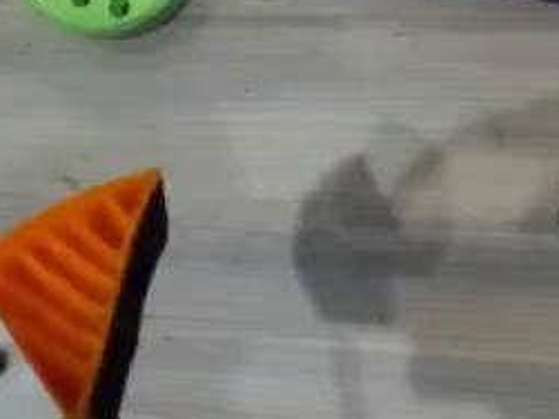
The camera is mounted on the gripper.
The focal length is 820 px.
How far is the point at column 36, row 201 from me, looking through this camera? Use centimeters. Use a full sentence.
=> The point at column 36, row 201 sits 40.0 cm from the camera.
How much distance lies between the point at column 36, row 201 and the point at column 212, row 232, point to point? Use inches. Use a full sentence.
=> The distance from the point at column 36, row 201 to the point at column 212, row 232 is 3.5 in.
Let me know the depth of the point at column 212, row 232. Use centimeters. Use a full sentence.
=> The z-distance from the camera to the point at column 212, row 232 is 38.2 cm.
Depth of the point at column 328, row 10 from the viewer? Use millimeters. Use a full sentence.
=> The point at column 328, row 10 has a depth from the camera of 363 mm.
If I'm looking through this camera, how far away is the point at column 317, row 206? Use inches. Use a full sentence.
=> The camera sees the point at column 317, row 206 at a depth of 14.6 in.
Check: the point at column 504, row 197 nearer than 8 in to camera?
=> No
